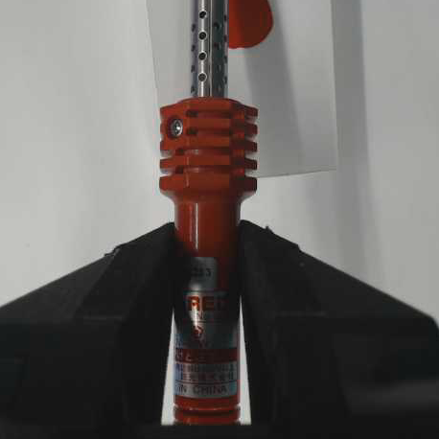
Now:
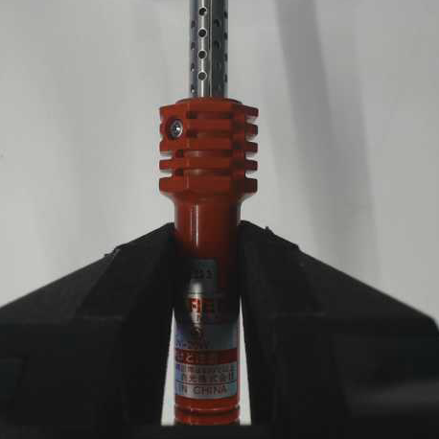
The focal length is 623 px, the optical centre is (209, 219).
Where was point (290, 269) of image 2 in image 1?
on the gripper
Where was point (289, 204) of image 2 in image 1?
hidden
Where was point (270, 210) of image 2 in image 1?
hidden
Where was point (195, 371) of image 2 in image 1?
moved
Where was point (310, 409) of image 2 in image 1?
on the gripper
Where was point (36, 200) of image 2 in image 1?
hidden
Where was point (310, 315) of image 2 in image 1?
on the gripper
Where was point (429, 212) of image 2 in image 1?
out of view
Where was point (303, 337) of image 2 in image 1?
on the gripper
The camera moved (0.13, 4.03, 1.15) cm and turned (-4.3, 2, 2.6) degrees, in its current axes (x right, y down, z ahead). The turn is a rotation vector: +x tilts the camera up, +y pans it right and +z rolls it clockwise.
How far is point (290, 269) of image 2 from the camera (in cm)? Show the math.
Same point in image 1: it moves with the camera, so can't triangulate
Depth ≈ 10.9 cm
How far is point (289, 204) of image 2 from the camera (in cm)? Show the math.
Same point in image 1: hidden, so can't triangulate
Depth ≈ 21.8 cm
